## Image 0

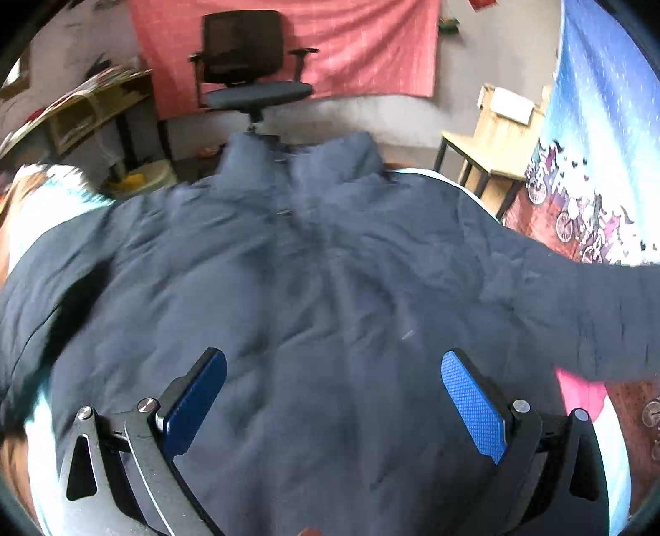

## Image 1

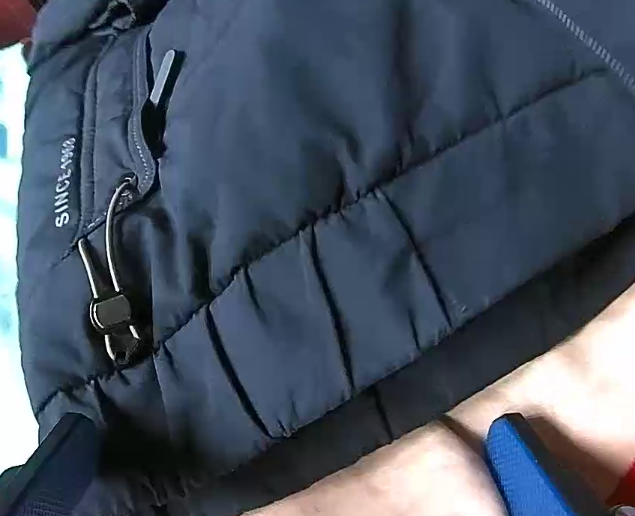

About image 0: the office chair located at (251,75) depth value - 41.5 inches
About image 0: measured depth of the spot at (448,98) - 57.9 inches
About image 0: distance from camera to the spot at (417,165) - 57.5 inches
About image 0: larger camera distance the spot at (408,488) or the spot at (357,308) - the spot at (357,308)
